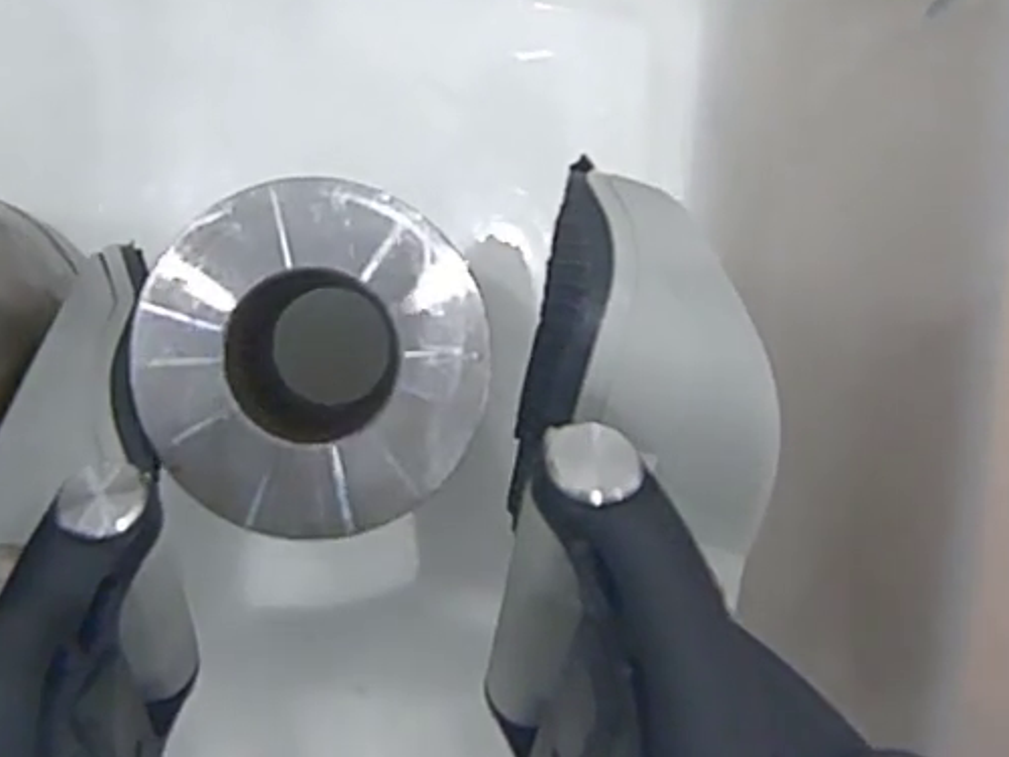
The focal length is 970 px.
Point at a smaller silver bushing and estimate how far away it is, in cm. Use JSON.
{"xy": [309, 334], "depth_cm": 10.0}
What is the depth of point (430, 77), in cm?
15.5
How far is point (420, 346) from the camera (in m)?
0.098
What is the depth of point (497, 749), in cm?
14.9
